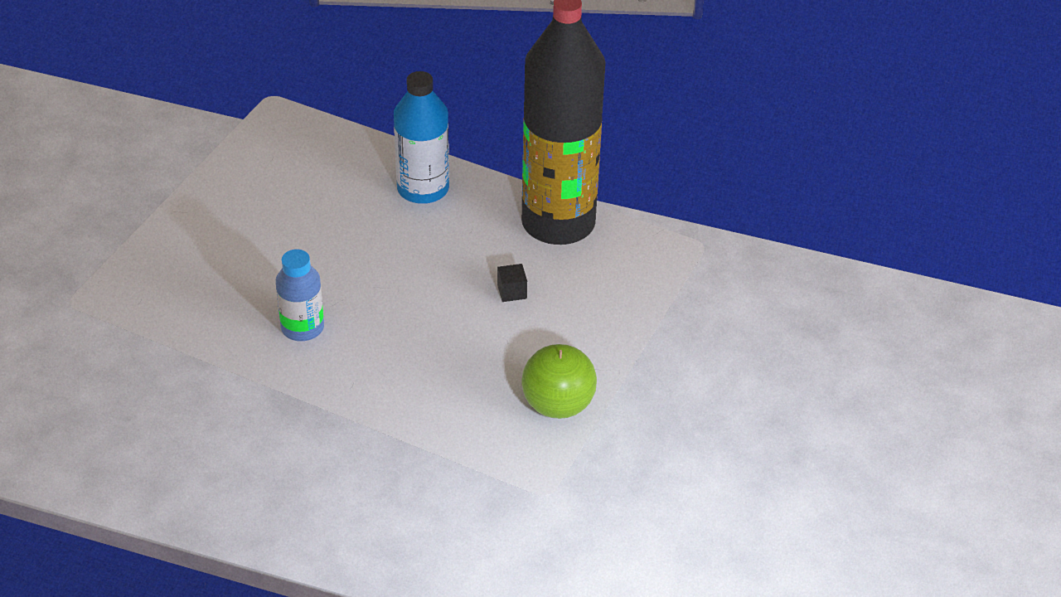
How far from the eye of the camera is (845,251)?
3.35 metres

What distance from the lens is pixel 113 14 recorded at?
151.06 inches

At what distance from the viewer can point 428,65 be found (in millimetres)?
3734

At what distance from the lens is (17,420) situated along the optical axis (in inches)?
73.10

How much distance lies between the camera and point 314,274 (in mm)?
1904

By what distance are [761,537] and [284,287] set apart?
56.9cm

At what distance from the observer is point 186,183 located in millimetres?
2125

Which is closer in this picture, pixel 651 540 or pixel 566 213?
pixel 651 540

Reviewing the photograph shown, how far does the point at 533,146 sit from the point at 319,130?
35.0 centimetres

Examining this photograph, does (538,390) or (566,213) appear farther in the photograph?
(566,213)

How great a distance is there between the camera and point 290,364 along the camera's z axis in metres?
1.92

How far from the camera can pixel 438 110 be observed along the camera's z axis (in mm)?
2033

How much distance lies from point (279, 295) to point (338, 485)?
0.761 ft

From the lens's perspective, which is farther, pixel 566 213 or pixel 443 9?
pixel 443 9

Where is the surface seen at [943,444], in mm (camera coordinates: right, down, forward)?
(435, 153, 1860)

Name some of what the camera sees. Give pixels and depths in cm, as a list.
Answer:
- block [512, 283]: 197.6 cm

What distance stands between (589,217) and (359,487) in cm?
45.3

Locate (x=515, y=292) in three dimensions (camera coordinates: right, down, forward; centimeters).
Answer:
(-1.6, -0.7, 198.7)
